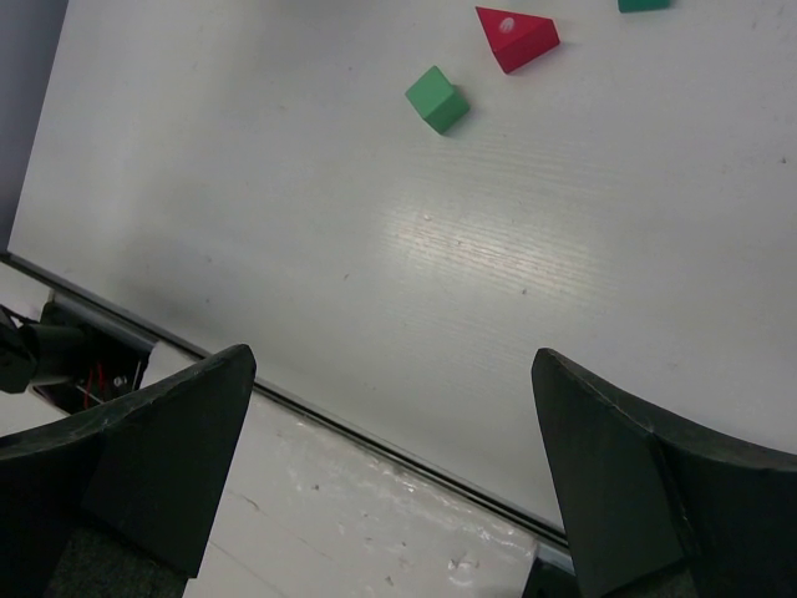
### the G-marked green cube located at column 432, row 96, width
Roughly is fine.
0.04 m

